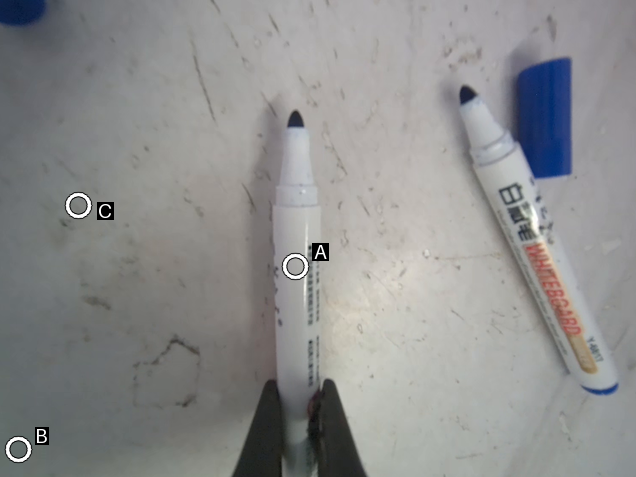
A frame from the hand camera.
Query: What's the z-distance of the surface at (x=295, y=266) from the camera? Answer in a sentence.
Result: The photo places the surface at (x=295, y=266) at a depth of 3.0in.
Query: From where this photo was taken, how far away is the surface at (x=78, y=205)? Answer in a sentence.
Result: The camera is separated from the surface at (x=78, y=205) by 3.0in.
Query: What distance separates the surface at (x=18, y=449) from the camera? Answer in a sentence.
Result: Relative to the camera, the surface at (x=18, y=449) sits at a depth of 3.3in.
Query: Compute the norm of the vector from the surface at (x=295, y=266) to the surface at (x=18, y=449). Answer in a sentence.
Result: Measured point to point, the surface at (x=295, y=266) and the surface at (x=18, y=449) are 4.0in apart.
